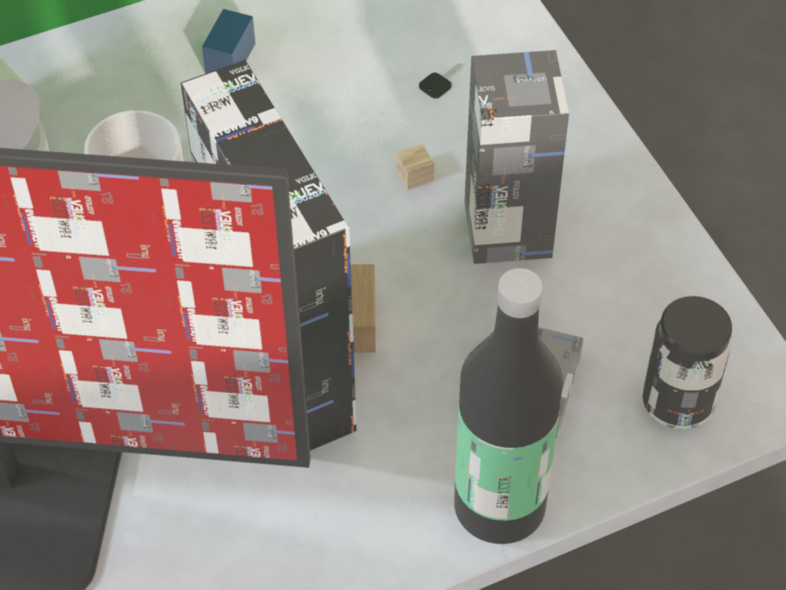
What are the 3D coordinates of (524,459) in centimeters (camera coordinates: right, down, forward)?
(9.9, 12.4, 130.9)

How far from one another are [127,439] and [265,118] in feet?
0.873

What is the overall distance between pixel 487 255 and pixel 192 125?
33.7 cm

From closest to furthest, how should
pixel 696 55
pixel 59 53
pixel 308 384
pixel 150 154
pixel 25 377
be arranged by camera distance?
1. pixel 25 377
2. pixel 308 384
3. pixel 150 154
4. pixel 59 53
5. pixel 696 55

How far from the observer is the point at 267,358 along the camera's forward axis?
1223mm

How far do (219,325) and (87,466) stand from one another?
30.9 centimetres

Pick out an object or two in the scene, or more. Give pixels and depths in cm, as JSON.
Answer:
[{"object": "cube", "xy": [414, 167], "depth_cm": 161.5}, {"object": "jar", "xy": [687, 362], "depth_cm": 139.8}]

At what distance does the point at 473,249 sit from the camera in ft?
5.147

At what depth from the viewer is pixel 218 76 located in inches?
52.78

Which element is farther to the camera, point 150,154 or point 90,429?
point 150,154

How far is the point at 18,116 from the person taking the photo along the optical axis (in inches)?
61.38

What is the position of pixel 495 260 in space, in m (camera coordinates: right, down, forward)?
(0.093, -0.031, 1.580)

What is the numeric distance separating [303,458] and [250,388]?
0.099 metres

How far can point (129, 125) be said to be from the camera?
1.600 metres

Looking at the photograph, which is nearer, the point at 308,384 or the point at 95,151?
the point at 308,384

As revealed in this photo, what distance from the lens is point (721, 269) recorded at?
1.578 m

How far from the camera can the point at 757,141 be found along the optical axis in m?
2.570

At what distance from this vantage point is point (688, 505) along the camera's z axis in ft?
7.251
